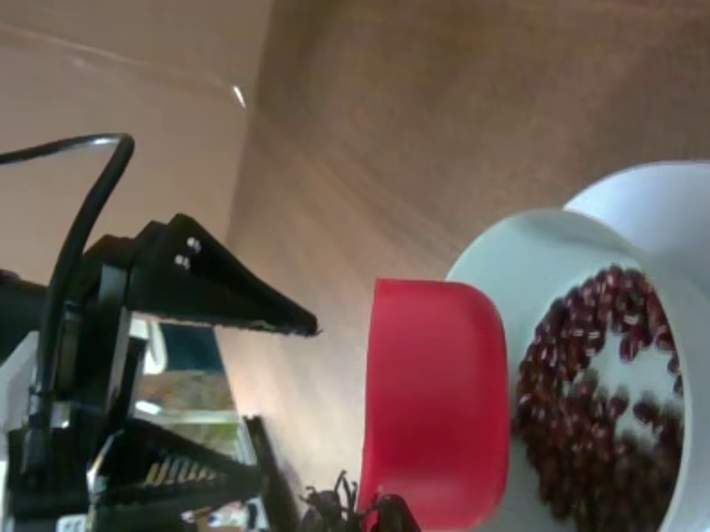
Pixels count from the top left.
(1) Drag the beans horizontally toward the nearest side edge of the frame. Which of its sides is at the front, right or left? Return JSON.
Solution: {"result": "right"}
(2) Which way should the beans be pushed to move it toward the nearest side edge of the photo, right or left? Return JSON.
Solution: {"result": "right"}
